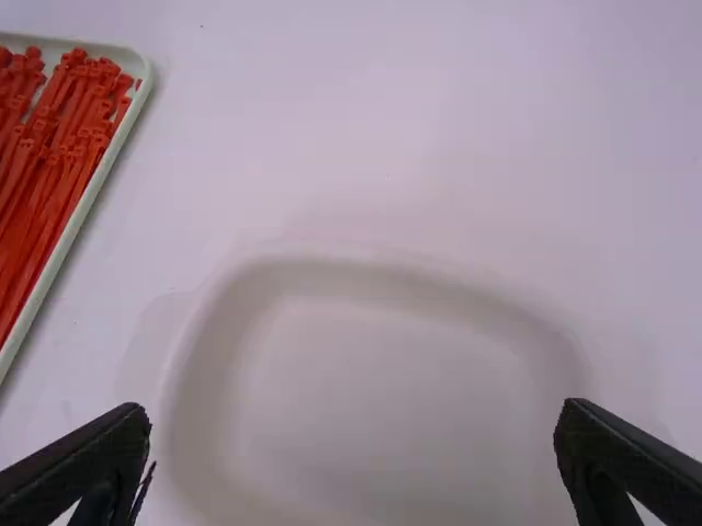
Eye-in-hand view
- Are the gripper fingertips closer than 9 centimetres to the dish at (374, 263)? Return a boolean.
- False
- Are the gripper fingertips closer than 40 centimetres to the tray at (97, 184)? Return a boolean.
- True
